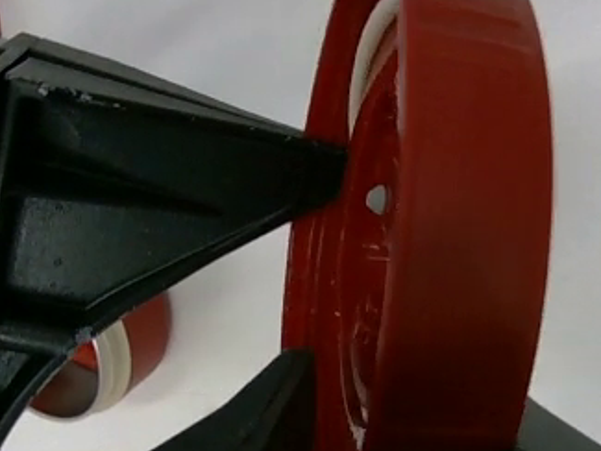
(1) distance from camera to the spot at (592, 174) (mm)?
Solution: 257 millimeters
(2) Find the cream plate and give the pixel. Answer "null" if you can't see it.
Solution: null
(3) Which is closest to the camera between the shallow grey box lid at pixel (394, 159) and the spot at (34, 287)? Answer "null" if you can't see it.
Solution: null
